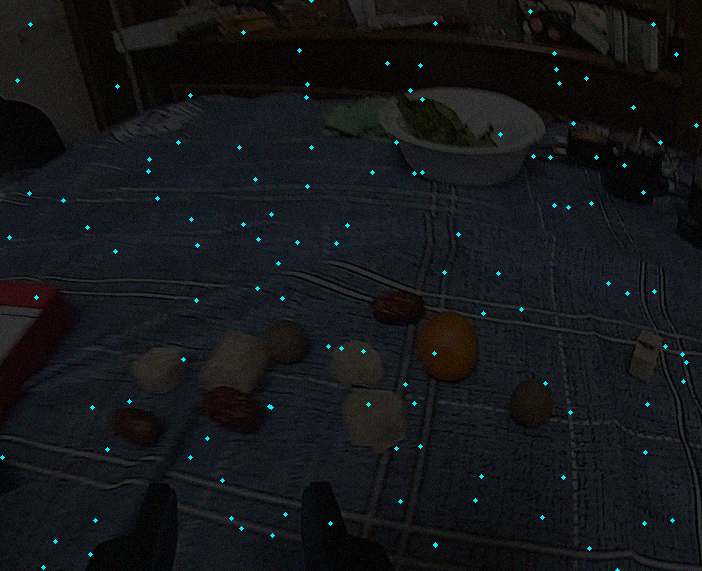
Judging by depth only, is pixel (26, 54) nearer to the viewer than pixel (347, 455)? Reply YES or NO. NO
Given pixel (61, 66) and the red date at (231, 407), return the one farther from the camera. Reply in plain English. The farther one is pixel (61, 66).
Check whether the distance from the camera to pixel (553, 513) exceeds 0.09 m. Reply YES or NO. YES
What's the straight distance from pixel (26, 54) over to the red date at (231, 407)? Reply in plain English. It comes to 1.517 m.
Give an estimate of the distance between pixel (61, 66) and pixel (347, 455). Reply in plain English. I'd say 1.594 m.
